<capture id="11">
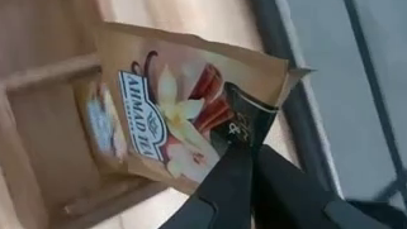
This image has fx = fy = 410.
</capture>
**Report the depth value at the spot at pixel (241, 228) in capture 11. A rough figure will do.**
7 centimetres

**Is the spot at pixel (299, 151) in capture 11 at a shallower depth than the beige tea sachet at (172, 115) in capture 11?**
no

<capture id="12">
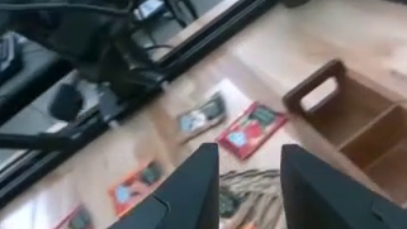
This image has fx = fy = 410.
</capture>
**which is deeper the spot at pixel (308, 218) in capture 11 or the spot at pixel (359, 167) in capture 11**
the spot at pixel (359, 167) in capture 11

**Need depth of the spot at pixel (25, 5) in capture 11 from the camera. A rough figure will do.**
24 centimetres

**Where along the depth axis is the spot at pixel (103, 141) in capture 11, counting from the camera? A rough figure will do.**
23 centimetres

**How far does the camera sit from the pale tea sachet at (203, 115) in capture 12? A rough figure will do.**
57 centimetres

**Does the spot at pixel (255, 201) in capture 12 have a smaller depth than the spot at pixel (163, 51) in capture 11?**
no

